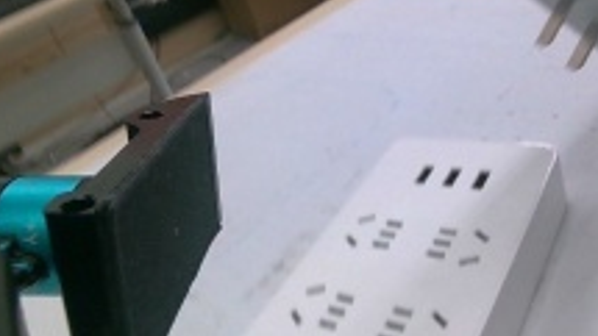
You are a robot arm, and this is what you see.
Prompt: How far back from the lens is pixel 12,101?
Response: 6.0 ft

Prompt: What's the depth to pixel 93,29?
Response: 7.8 ft

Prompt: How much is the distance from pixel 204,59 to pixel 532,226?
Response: 8.4 ft

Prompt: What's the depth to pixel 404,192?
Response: 0.9 ft

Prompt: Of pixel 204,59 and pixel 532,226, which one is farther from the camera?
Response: Pixel 204,59

